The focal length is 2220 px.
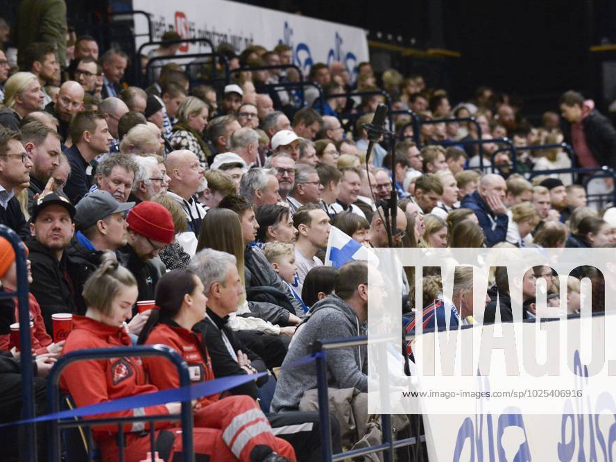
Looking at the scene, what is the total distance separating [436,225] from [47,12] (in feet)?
16.2

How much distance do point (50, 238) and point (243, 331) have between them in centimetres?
203

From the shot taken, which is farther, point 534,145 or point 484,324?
point 534,145

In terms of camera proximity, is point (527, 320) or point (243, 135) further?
point (243, 135)

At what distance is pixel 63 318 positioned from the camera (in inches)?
399

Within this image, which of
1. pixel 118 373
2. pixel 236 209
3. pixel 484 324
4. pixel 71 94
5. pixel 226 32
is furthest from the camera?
pixel 226 32

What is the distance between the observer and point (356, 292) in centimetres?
1278

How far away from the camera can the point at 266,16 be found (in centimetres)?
3175

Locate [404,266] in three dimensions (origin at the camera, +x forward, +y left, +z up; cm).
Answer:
(1807, -78, -29)

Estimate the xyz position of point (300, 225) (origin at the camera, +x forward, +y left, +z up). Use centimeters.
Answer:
(1681, 6, 4)

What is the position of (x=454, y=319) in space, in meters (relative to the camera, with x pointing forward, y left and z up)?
(13.95, -0.92, -0.56)

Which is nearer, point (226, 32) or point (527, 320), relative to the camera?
point (527, 320)

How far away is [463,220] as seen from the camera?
19526 mm

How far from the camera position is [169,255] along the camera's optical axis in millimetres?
14040

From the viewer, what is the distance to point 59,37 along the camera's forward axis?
22344 mm

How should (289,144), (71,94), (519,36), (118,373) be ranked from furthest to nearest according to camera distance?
(519,36) > (289,144) > (71,94) > (118,373)

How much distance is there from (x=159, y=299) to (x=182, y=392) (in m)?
1.97

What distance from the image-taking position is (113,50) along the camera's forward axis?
23.5 meters

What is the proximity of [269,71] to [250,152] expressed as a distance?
8970 millimetres

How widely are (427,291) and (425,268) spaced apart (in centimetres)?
173

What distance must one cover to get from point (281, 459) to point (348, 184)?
37.1 ft

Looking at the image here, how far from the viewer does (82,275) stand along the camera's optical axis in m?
11.9

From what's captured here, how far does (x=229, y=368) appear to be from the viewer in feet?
36.2
